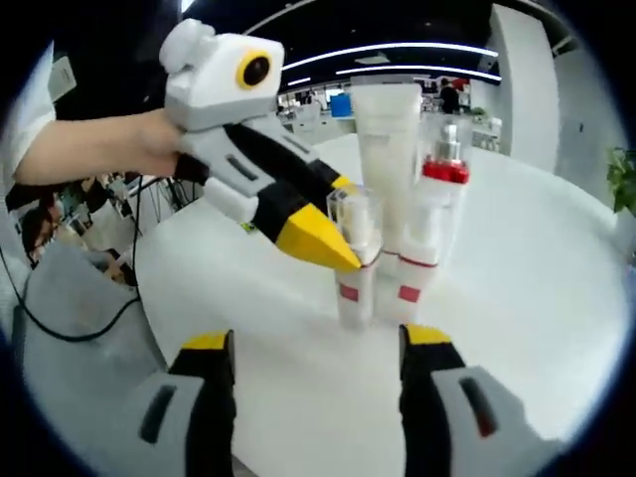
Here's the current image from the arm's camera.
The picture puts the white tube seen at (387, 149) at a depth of 148 millimeters.
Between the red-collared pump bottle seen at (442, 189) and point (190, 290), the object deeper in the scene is point (190, 290).
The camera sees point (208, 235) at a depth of 354 millimeters.
